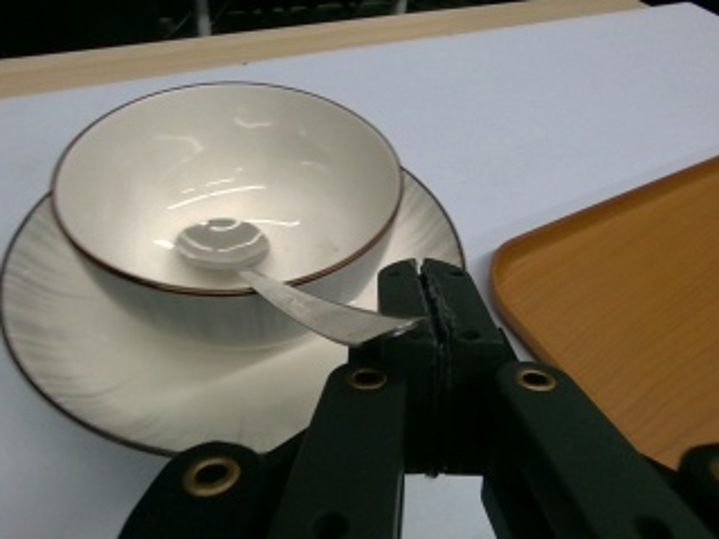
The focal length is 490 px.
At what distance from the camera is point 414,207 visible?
0.793 feet

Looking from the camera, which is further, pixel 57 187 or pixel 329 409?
pixel 57 187

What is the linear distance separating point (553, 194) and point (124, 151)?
0.246 meters

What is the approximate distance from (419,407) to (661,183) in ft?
1.008

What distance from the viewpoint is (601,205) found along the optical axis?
0.283 metres

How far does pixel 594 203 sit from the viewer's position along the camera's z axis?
1.009 ft

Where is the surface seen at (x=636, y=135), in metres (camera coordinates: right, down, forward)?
(0.216, -0.104, 0.370)

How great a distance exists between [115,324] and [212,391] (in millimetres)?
54

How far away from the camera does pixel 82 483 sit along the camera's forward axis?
0.169 m

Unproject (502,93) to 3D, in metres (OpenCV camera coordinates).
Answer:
(0.115, -0.142, 0.389)

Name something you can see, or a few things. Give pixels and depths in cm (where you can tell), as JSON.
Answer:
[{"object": "plate", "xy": [126, 360], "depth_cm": 18.5}, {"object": "bowl", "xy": [228, 178], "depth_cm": 21.7}, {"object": "white spoon", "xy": [299, 306]}]

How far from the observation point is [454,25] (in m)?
0.512

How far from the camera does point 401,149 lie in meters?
0.322

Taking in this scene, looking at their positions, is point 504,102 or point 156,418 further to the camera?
point 504,102

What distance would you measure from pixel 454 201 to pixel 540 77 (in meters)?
0.203

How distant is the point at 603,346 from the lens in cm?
22.5

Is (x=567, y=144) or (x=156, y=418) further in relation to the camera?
(x=567, y=144)

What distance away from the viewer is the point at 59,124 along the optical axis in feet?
0.965
